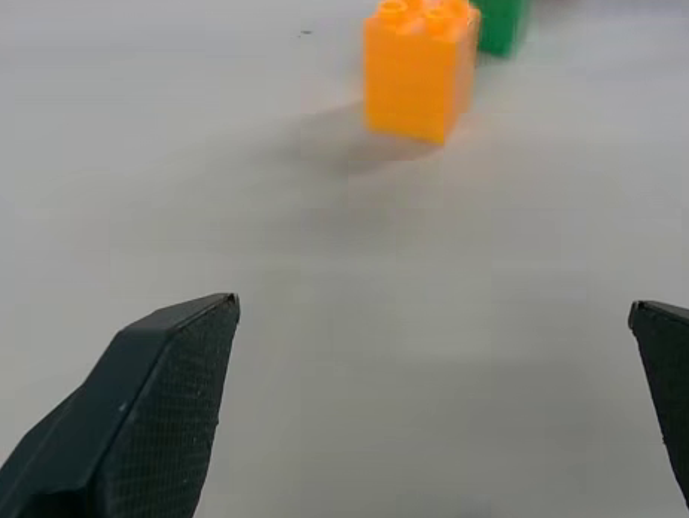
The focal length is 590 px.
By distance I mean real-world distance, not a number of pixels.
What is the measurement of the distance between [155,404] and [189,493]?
0.056 feet

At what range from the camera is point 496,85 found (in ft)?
0.75

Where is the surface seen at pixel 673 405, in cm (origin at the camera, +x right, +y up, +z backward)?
(4.8, -2.2, -8.1)

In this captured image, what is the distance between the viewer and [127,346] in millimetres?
75

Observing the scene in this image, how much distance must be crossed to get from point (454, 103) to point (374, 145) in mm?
32

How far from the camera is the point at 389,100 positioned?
20.9 centimetres

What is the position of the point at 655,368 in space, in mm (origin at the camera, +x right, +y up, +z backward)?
(49, -17, -87)

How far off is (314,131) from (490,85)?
0.07m

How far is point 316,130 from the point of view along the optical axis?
0.701 feet

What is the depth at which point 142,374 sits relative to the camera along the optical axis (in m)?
0.07

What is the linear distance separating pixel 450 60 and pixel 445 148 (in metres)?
0.03

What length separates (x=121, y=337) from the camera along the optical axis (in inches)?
3.03

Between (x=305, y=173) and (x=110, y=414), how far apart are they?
140 mm

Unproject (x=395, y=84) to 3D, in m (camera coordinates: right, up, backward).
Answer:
(0.018, 0.060, -0.204)

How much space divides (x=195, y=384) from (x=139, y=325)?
1.1 centimetres

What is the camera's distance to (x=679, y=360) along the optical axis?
3.18 inches

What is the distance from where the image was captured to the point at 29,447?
0.204 feet

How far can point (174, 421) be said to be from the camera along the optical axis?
74mm
